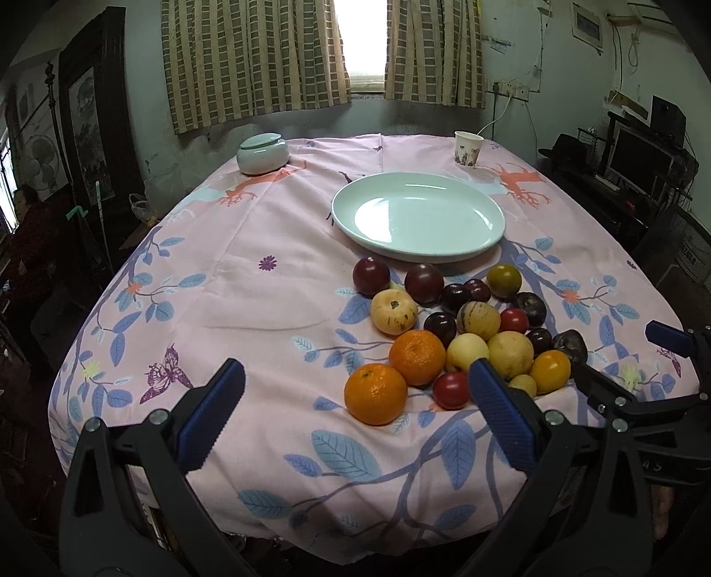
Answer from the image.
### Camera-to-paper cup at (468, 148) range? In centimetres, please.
54.4

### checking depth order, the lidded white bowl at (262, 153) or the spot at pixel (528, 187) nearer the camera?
spot at pixel (528, 187)

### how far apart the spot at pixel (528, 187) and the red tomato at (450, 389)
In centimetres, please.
51.7

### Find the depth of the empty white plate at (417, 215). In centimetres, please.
40.8

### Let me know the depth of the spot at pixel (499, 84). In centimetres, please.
95.9

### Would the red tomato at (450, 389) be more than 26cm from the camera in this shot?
No.

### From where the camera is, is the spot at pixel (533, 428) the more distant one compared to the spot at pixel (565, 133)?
No.

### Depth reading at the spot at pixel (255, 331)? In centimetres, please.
26.2

